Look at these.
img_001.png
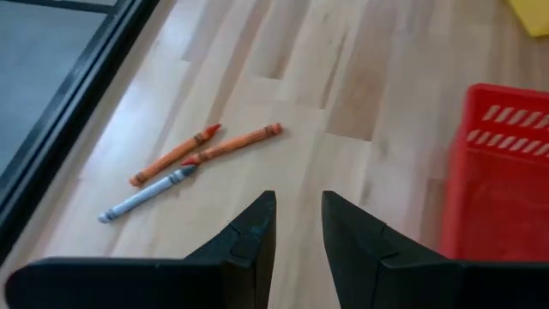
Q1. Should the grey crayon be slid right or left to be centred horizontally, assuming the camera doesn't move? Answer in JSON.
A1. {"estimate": "right"}

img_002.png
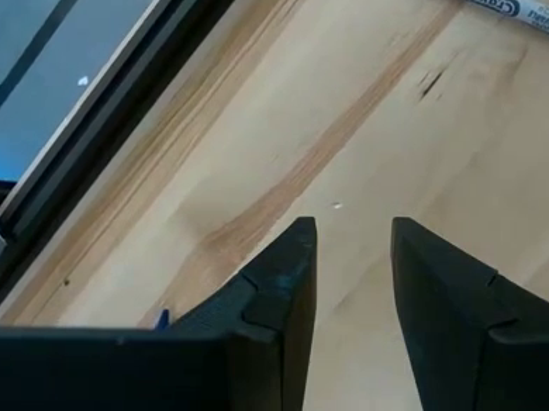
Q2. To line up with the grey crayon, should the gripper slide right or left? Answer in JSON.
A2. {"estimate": "right"}

